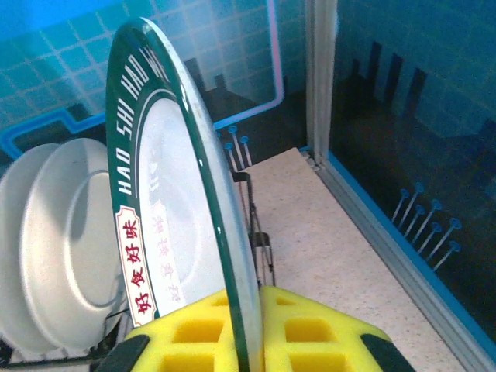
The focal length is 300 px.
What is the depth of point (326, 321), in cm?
6.9
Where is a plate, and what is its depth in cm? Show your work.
Position in the image: (71, 274)
Endpoints: (55, 151), (81, 348)
Apparent size = √((81 - 55)² + (348 - 151)²) = 199 px
Actual size ≈ 17.1 cm
Depth = focal length · actual size / apparent size = 300 · 17.1 / 199 = 25.8 cm
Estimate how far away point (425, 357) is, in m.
0.45
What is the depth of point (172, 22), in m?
0.44
